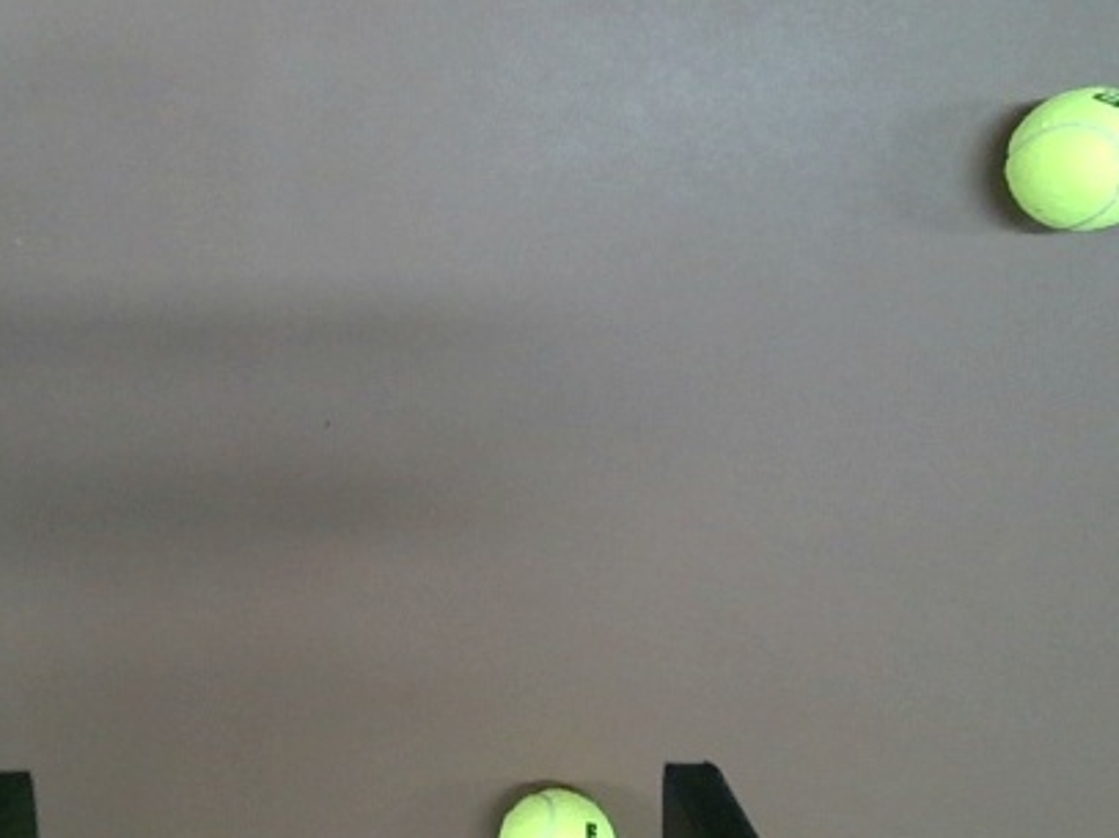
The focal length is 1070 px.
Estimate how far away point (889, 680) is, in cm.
60.2
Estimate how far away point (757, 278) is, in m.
0.563
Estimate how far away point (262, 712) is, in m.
0.640
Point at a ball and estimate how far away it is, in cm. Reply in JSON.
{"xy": [1090, 155], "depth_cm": 48.2}
